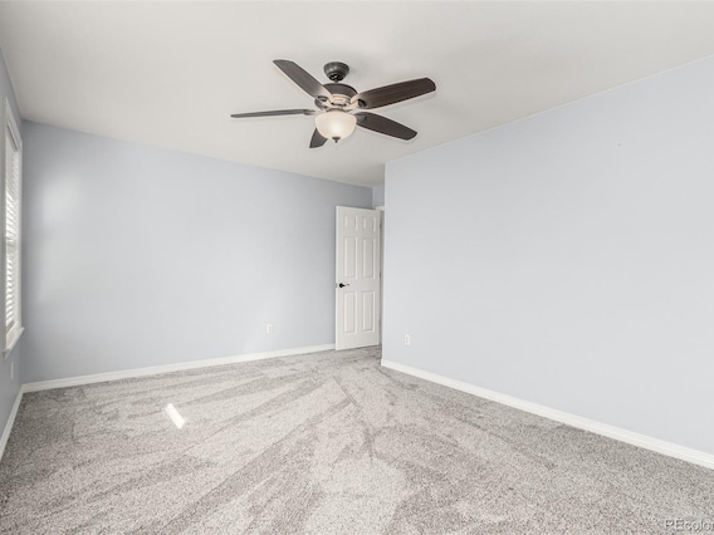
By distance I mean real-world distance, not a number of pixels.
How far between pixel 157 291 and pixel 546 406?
3833 mm

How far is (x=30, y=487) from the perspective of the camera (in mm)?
1928

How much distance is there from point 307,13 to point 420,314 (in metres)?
2.98

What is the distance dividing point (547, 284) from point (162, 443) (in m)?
3.02

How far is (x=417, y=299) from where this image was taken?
4.14m

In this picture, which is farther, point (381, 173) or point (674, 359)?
point (381, 173)

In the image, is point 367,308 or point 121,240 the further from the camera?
point 367,308

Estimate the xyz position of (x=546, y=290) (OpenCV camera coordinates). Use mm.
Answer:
(1497, 185, 3087)

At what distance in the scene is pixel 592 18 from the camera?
6.56 ft

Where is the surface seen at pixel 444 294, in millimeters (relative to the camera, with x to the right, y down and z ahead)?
(874, 272, 3871)

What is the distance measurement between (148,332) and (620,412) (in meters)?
4.20

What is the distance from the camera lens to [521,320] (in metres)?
3.24

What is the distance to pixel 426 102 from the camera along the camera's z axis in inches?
115

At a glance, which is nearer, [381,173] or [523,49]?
[523,49]

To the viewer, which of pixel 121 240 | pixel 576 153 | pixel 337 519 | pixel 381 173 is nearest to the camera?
pixel 337 519

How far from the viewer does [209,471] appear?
2132mm

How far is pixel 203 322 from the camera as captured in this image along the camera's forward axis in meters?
4.30

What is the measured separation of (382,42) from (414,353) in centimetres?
303

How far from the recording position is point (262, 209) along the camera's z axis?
188 inches

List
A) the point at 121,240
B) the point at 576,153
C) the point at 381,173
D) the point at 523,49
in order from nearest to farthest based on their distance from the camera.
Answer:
the point at 523,49, the point at 576,153, the point at 121,240, the point at 381,173

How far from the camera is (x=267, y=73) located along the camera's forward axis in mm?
2472

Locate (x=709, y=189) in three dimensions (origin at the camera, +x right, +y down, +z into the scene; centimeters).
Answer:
(211, -47, 237)

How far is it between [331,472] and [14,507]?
5.05 ft
